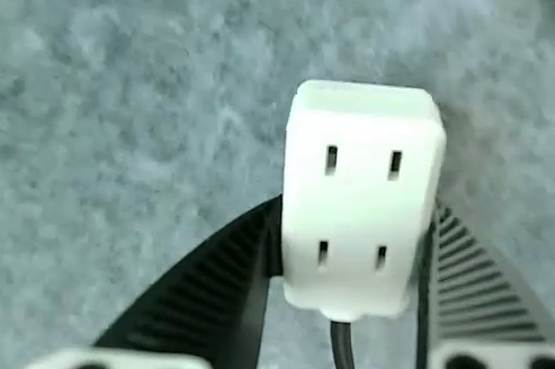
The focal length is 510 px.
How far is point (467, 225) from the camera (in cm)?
10.9
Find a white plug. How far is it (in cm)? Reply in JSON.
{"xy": [364, 142], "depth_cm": 10.0}
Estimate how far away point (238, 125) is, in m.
0.118
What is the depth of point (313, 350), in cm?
15.4
